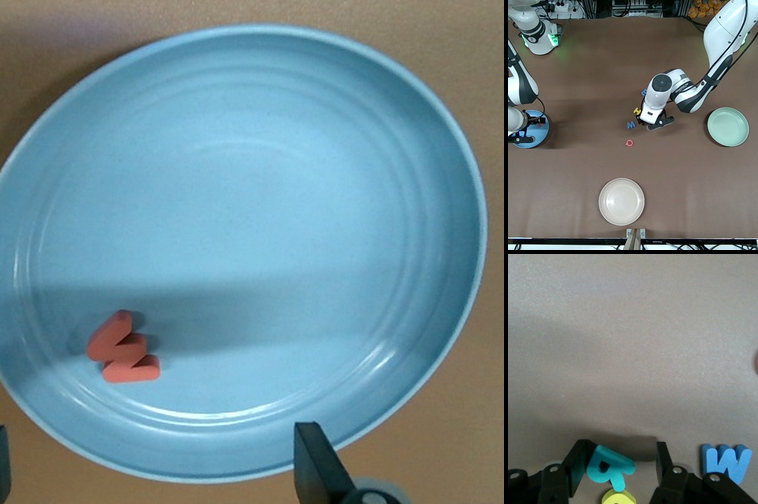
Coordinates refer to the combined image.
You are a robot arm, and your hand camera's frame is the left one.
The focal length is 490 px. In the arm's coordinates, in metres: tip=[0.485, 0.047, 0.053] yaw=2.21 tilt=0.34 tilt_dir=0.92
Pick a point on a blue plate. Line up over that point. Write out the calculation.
Blue plate: at (383, 202)
Where the gripper would land: (146, 344)
Gap right in the picture ≈ 0.097 m
Gap up in the picture ≈ 0.059 m
Picture right, in the arm's axes = (cos(yaw), sin(yaw)) = (cos(2.21), sin(2.21)) = (-0.597, 0.803)
Picture up, in the arm's axes = (-sin(yaw), cos(yaw)) = (-0.803, -0.597)
Move = gap right * picture right + gap up * picture up = 0.097 * (-0.597, 0.803) + 0.059 * (-0.803, -0.597) = (-0.105, 0.043) m
New position = tip + move = (0.485, 0.047) + (-0.105, 0.043) = (0.380, 0.090) m
Length of the move = sqrt((-0.105)^2 + 0.043^2) = 0.113 m
Lined up already (within 0.02 m)? 0.113 >= 0.02, so no
